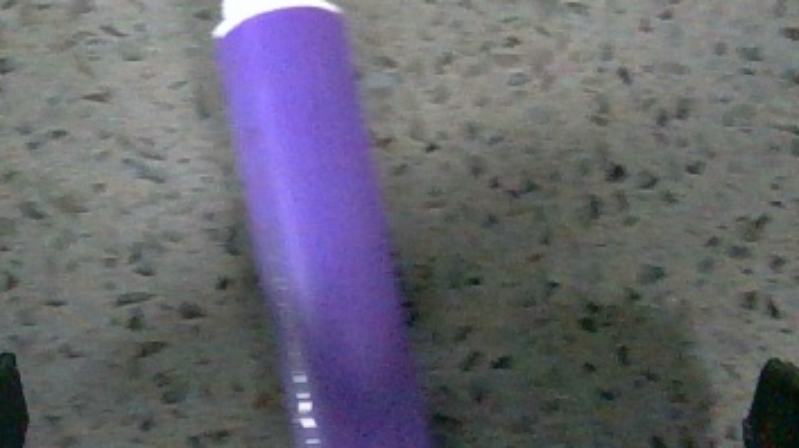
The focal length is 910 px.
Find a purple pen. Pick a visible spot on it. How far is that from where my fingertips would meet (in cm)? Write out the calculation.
Where the fingertips would meet: pixel (377, 395), depth ≈ 10.2 cm
Purple pen: pixel (295, 114), depth ≈ 9.7 cm
Forward = object depth - fingertip depth = 9.7 - 10.2 = -0.5 cm
Right of the fingertips ≈ -0.9 cm
Down from the fingertips ≈ -3.1 cm
Straight-line distance = sqrt(forward^2 + right^2 + down^2) = sqrt((-0.5)^2 + (-0.9)^2 + (-3.1)^2) = 3.3 cm
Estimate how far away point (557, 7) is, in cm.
11.1
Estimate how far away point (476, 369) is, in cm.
10.7
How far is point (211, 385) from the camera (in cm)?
10.7
